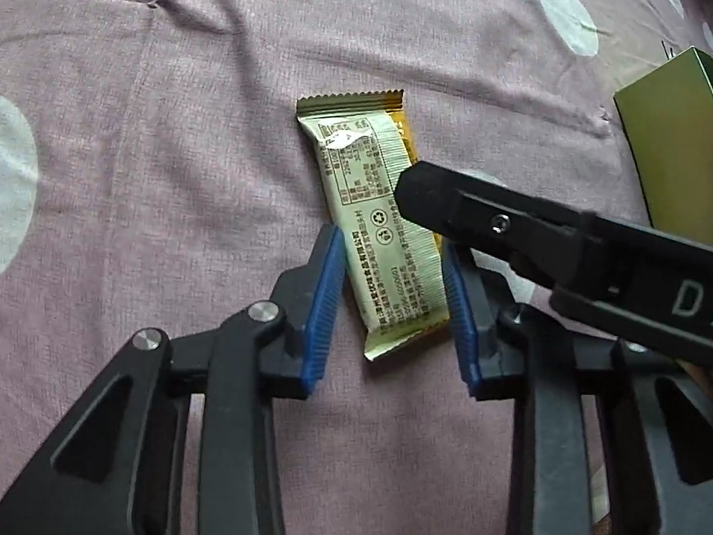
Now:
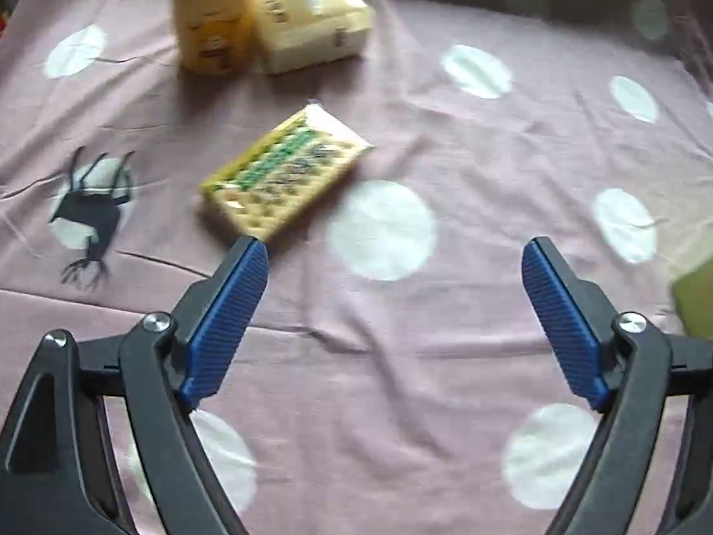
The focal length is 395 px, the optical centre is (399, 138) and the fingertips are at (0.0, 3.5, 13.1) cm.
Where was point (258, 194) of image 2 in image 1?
out of view
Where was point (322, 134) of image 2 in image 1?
out of view
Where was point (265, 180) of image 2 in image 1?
out of view
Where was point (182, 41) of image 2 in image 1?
out of view
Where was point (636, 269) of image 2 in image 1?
[576, 59]
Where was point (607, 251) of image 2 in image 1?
[545, 26]
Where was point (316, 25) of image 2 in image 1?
out of view
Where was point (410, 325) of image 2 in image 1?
[289, 14]
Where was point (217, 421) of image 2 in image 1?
[11, 110]
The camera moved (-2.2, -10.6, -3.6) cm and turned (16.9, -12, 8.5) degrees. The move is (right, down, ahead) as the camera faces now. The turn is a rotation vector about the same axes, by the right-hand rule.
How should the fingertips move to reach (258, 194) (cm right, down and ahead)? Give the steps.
Match in image 1: out of view, so can't triangulate
Depth: about 22.5 cm
Right of the camera: about -8.4 cm
Down from the camera: about 3.3 cm
From the fingertips = (right, down, depth) - fingertips = (-8.4, 3.3, 22.5) - (0.0, 3.5, 13.1) = (-8.4, -0.2, 9.4) cm
Between the fingers? no
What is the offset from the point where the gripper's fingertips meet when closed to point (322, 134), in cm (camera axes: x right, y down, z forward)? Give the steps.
Match in image 1: out of view, so can't triangulate
Depth: about 26.1 cm
Right of the camera = (x - centre x) * depth / focal length = (322 - 399) * 26.1 / 395 = -5.1 cm
Down from the camera = (y - centre y) * depth / focal length = (134 - 138) * 26.1 / 395 = -0.3 cm
From the fingertips = (right, down, depth) - fingertips = (-5.1, -0.3, 26.1) - (0.0, 3.5, 13.1) = (-5.1, -3.8, 13.0) cm
Between the fingers? no
